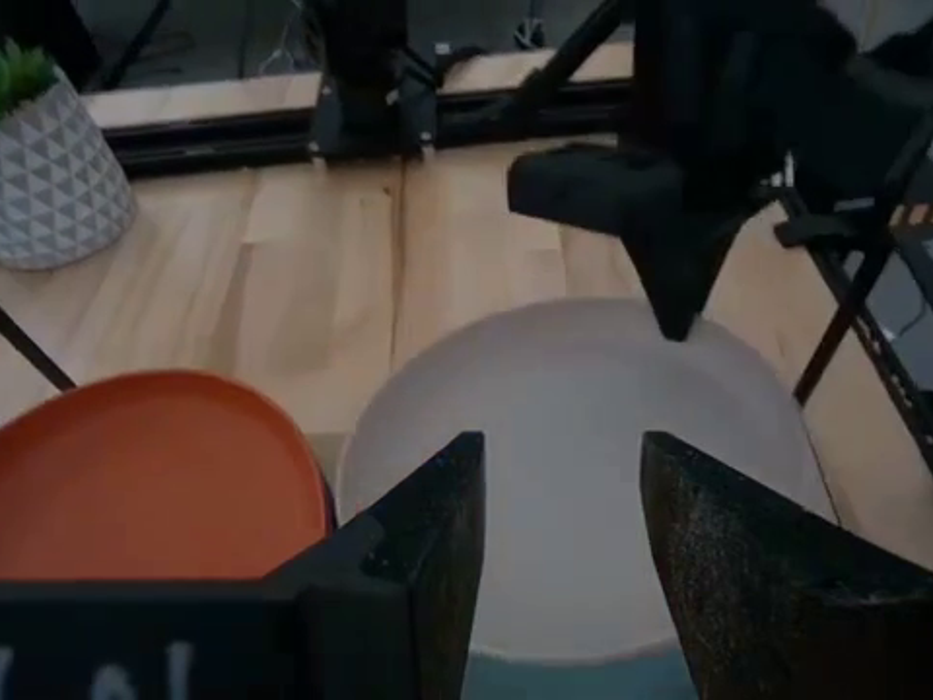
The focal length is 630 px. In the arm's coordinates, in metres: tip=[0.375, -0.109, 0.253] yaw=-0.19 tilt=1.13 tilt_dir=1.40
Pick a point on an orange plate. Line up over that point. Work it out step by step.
Orange plate: pixel (146, 479)
Where the gripper would land: below the image
Error right in the image ≈ -0.194 m
Error up in the image ≈ 0.103 m
Image right, in the arm's axes = (cos(yaw), sin(yaw)) = (cos(-0.19), sin(-0.19)) = (0.982, -0.189)
Image up, in the arm's axes = (-sin(yaw), cos(yaw)) = (0.189, 0.982)
Move = error right × image right + error up × image up = -0.194 × (0.982, -0.189) + 0.103 × (0.189, 0.982) = (-0.171, 0.138) m
Goal = tip + move = (0.375, -0.109) + (-0.171, 0.138) = (0.204, 0.029) m
Length of the move = √((-0.171)² + 0.138²) = 0.220 m
Already lined up (within 0.02 m)? 0.220 ≥ 0.02, so no
